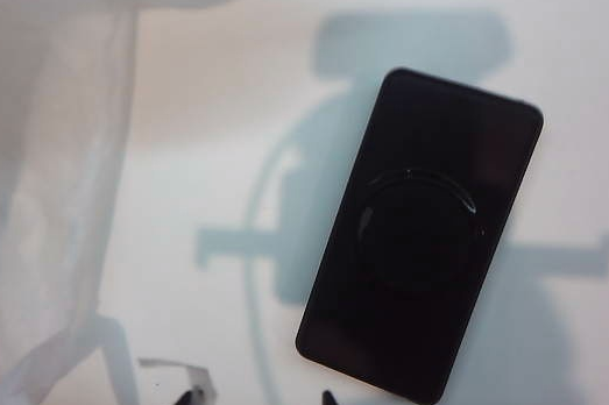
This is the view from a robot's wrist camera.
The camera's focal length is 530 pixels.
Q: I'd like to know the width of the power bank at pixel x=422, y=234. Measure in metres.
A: 0.071 metres
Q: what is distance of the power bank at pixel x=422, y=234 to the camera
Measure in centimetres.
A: 23.4 centimetres
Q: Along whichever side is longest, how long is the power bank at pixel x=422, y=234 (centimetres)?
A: 14.2 centimetres
